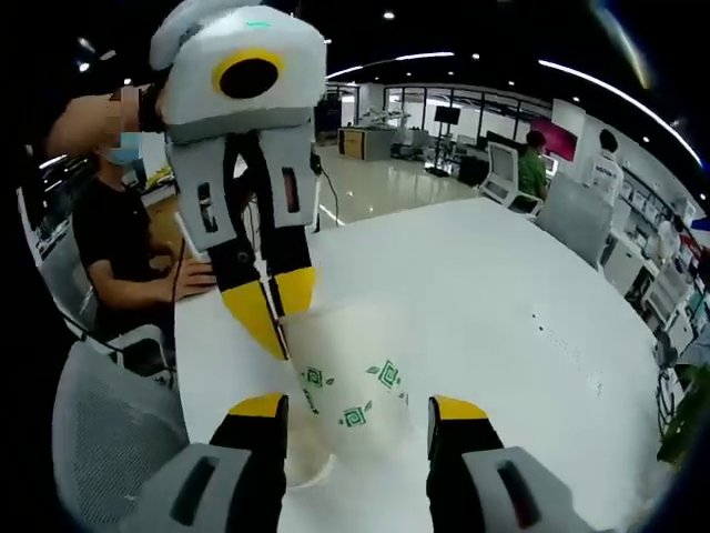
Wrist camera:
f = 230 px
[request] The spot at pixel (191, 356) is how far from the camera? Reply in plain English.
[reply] That's 29.3 cm.
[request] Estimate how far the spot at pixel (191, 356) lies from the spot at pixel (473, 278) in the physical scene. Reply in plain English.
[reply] About 56.0 cm.
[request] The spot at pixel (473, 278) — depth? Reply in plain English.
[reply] That's 46.2 cm.
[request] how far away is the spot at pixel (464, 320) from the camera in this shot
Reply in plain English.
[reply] Close to 37.4 cm.
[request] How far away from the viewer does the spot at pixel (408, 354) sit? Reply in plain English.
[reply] Depth: 32.4 cm.
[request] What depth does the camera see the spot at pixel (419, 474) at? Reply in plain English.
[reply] About 19.4 cm from the camera.
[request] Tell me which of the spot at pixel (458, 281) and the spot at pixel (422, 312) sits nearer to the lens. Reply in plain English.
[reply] The nearer one is the spot at pixel (422, 312).
